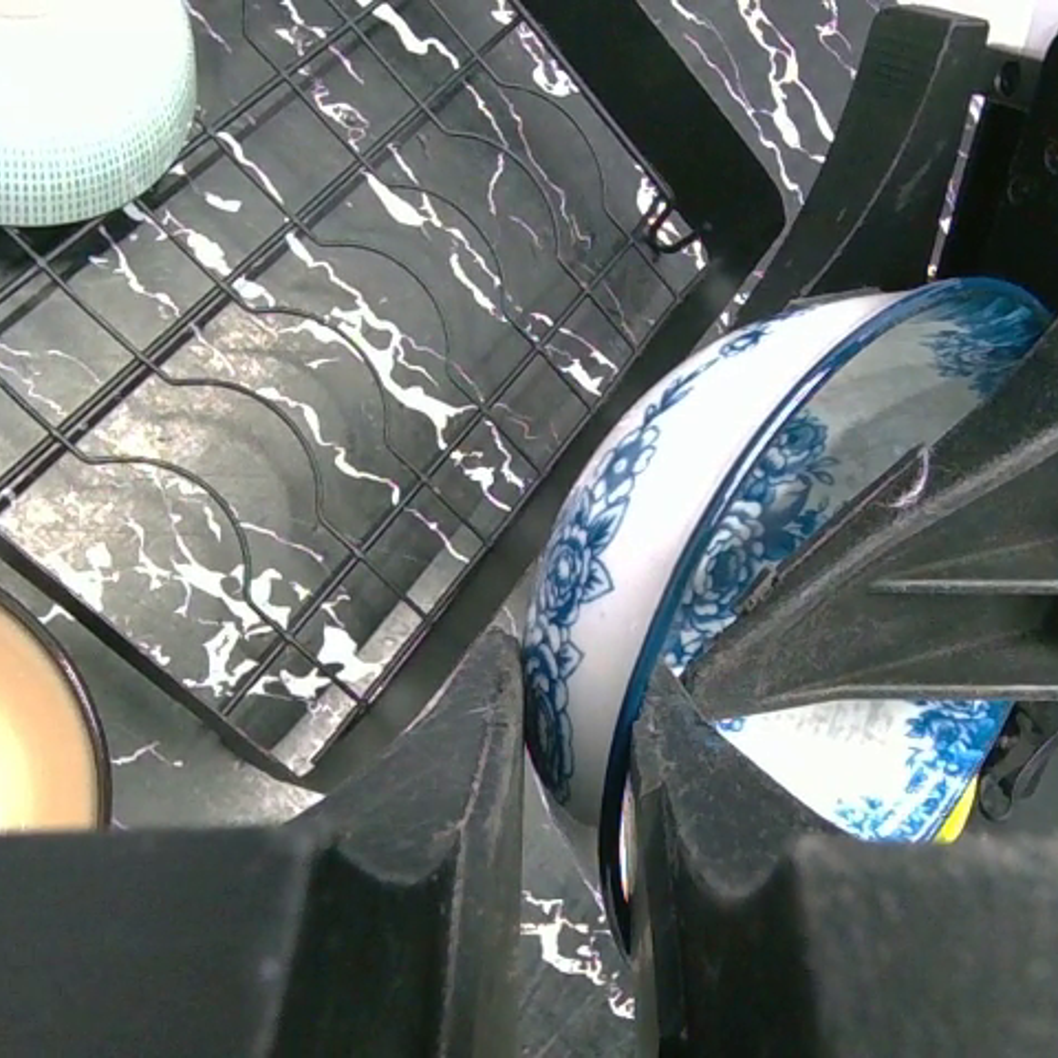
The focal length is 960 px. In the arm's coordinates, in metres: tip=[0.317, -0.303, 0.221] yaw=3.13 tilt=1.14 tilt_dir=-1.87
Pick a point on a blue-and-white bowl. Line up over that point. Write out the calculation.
Blue-and-white bowl: pixel (787, 413)
Spot straight below the gripper: (261, 681)
Error right in the image ≈ 0.000 m
Error up in the image ≈ 0.026 m
Image right, in the arm's axes = (cos(yaw), sin(yaw)) = (cos(3.13), sin(3.13)) = (-1.000, 0.012)
Image up, in the arm's axes = (-sin(yaw), cos(yaw)) = (-0.012, -1.000)
Move = error right * image right + error up * image up = 0.000 * (-1.000, 0.012) + 0.026 * (-0.012, -1.000) = (0.000, -0.026) m
Goal = tip + move = (0.317, -0.303) + (0.000, -0.026) = (0.317, -0.329) m
Distance to move = sqrt(0.000^2 + (-0.026)^2) = 0.026 m
Lined up before moving (within 0.02 m)? 0.026 >= 0.02, so no
